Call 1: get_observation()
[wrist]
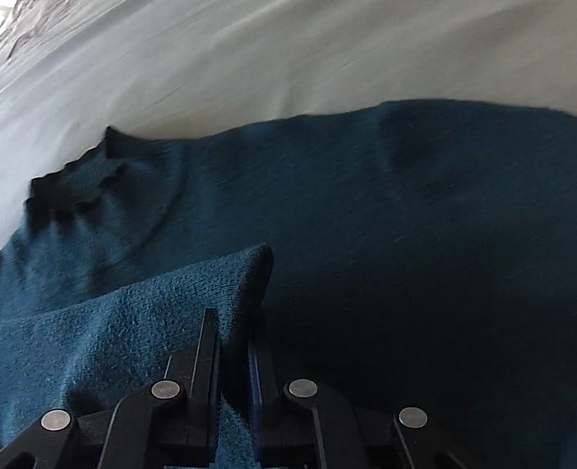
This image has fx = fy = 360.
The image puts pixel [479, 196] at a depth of 164 mm.
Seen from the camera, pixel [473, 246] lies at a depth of 155 mm.
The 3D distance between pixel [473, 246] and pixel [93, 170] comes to 276 mm.
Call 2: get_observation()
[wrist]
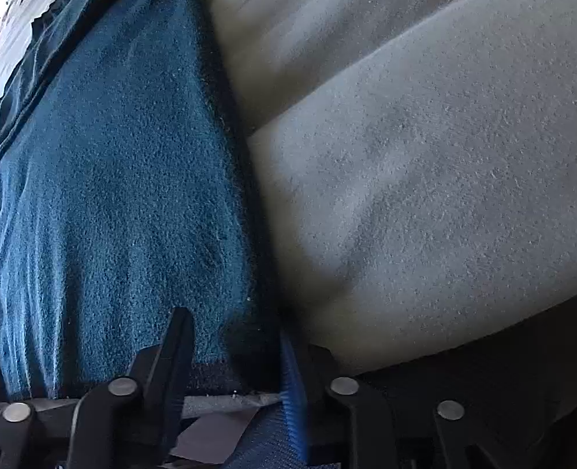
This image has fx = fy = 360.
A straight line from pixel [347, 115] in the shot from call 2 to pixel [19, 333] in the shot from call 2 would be 347 mm long.
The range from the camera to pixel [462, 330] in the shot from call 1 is 143 mm.
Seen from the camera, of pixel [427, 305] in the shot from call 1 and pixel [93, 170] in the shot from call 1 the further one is pixel [93, 170] in the shot from call 1.
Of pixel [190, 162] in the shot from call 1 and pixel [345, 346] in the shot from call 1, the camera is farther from pixel [190, 162] in the shot from call 1.
